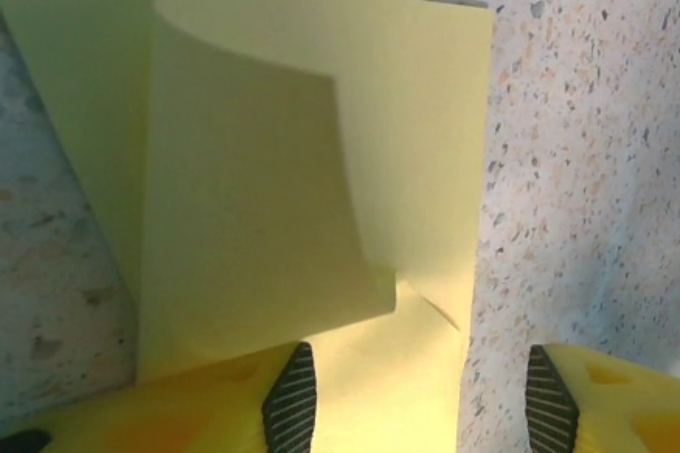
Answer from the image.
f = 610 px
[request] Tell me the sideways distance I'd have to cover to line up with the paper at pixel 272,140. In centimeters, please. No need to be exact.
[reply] 2 cm left
